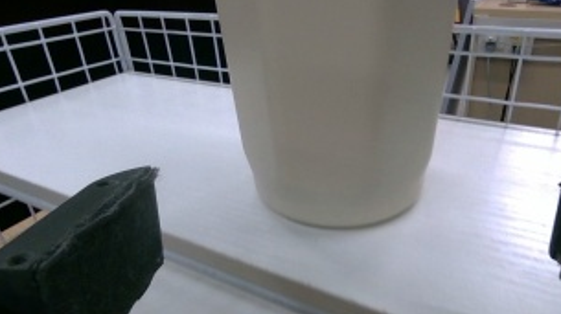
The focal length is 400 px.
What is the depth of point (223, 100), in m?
0.26
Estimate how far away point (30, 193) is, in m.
0.18
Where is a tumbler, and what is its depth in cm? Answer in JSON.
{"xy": [337, 72], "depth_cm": 10.9}
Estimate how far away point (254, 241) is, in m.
0.13
